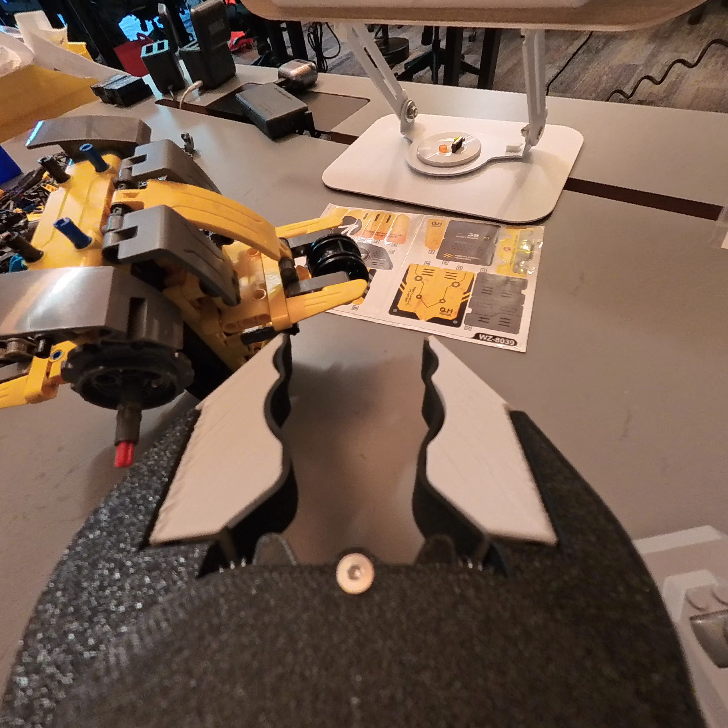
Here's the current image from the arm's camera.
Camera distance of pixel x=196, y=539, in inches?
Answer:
2.4 inches.
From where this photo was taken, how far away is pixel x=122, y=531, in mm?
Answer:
61 millimetres.
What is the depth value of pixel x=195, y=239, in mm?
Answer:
118 millimetres.
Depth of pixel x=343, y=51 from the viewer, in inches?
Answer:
110.4 inches.
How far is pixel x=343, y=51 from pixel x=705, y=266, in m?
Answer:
3.705 metres.
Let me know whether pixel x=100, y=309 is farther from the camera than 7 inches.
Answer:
No.
